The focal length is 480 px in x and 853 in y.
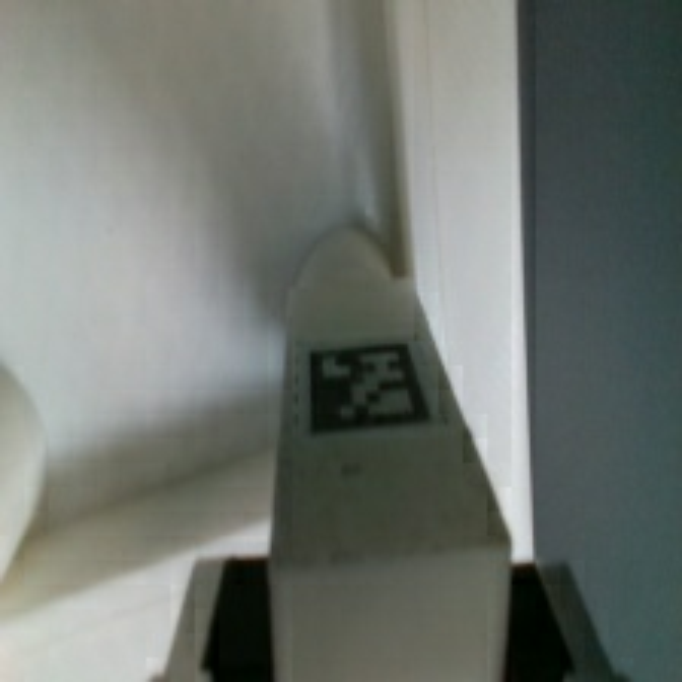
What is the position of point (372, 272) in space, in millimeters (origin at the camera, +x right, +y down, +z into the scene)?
(8, -10, 134)

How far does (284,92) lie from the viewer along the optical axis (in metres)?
0.13

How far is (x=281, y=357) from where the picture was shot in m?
0.15

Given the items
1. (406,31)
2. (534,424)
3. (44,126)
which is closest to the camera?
(406,31)

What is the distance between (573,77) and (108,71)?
0.13 metres

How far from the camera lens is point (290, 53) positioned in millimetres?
131

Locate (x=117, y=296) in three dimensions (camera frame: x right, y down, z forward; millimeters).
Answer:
(-68, -6, 143)

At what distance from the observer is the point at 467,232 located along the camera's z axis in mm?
119

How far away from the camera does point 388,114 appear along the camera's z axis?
0.14 m

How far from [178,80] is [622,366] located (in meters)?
0.15

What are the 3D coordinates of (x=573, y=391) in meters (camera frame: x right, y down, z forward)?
(0.076, 0.010, 0.162)

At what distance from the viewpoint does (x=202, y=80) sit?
132mm

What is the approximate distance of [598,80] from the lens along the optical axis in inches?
5.58

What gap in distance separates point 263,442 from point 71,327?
2.36 inches

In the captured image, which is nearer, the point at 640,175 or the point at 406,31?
the point at 406,31

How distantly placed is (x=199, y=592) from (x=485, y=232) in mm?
81

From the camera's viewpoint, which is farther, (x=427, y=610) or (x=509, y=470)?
(x=509, y=470)

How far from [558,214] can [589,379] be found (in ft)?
0.12

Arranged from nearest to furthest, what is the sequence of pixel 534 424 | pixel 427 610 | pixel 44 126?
pixel 427 610 → pixel 44 126 → pixel 534 424

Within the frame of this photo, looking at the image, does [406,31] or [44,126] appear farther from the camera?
[44,126]

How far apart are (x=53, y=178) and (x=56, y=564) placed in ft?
0.21

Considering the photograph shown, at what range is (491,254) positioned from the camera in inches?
4.75

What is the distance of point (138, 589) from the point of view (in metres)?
0.14
